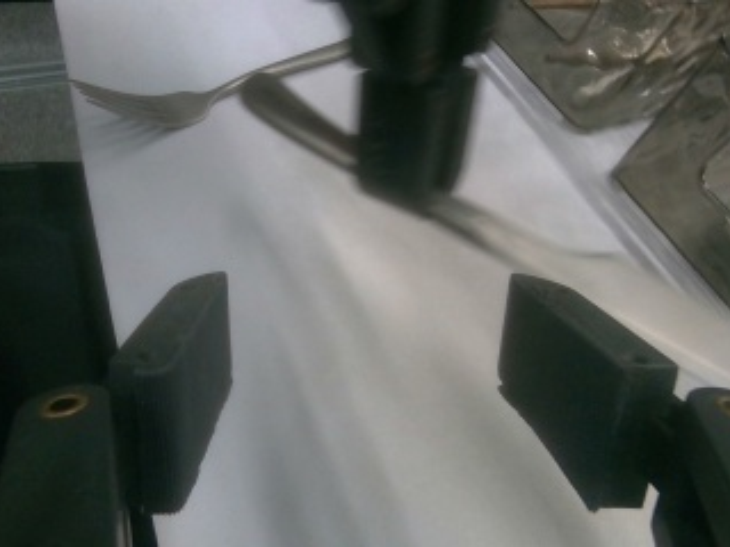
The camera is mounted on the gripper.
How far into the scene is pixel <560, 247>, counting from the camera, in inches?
9 inches
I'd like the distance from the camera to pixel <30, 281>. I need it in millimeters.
224 millimeters
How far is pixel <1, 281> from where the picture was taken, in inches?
9 inches
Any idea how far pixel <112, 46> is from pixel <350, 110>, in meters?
0.13 meters
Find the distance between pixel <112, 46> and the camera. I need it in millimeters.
246 millimeters
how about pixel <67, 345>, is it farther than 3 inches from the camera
Yes
